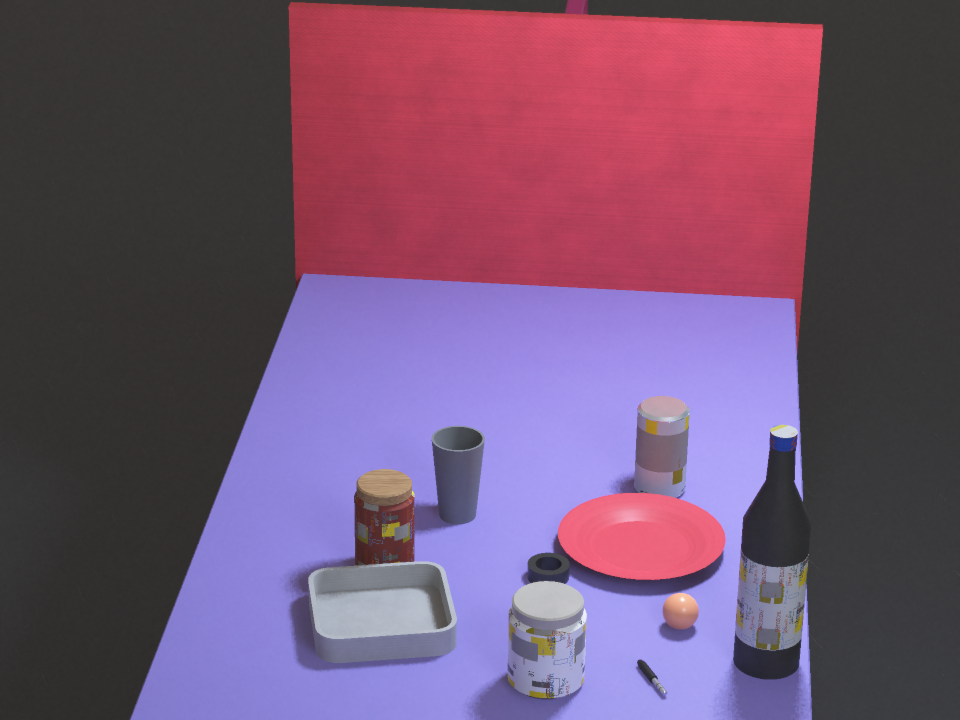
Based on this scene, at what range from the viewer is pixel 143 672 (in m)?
3.87

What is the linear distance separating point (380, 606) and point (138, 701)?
32.7 cm

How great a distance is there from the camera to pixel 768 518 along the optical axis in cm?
266.4

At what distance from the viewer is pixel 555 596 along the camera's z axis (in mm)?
2697

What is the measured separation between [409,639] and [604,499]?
1.346ft

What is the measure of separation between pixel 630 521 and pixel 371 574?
0.36 m

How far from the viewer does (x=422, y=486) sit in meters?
3.13

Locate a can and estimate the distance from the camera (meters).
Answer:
(661,446), 3.061 meters

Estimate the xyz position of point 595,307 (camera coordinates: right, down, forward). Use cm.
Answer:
(17.2, -7.8, 360.9)

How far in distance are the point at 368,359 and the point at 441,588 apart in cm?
63.9

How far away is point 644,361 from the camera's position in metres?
3.45

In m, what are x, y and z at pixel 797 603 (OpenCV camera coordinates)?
(0.356, 0.273, 2.713)

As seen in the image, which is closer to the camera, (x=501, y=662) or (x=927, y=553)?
(x=501, y=662)

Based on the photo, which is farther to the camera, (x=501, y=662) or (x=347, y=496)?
(x=347, y=496)

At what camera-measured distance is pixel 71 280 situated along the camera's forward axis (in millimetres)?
5180

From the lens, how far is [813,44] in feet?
11.35

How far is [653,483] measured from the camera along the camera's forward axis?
10.130ft

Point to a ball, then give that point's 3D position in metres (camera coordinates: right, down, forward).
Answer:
(680,611), at (0.233, 0.292, 2.811)
